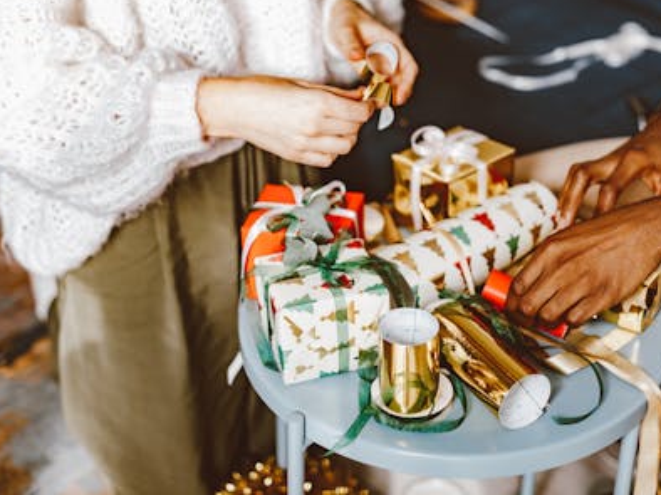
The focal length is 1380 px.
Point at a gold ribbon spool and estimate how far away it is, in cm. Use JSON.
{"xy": [408, 361], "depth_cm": 107.3}
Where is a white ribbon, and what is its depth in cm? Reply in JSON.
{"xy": [582, 57], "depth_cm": 196.1}
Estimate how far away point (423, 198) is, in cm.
134.9
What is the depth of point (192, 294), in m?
1.387
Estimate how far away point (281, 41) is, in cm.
129.2
